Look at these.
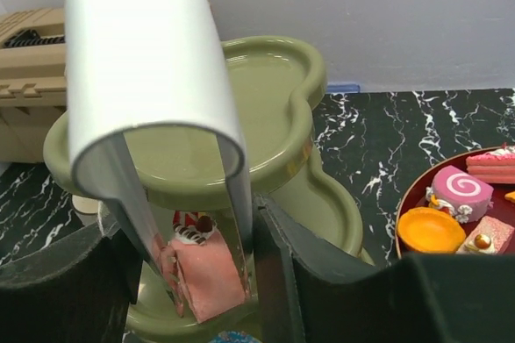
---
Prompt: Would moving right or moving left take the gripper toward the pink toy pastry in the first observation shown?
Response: right

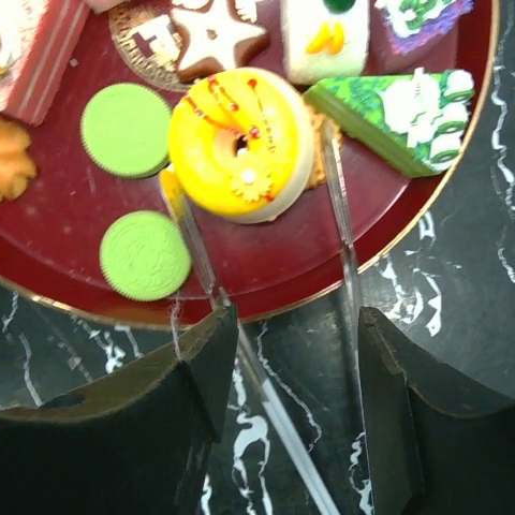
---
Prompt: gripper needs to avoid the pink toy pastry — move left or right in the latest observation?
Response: right

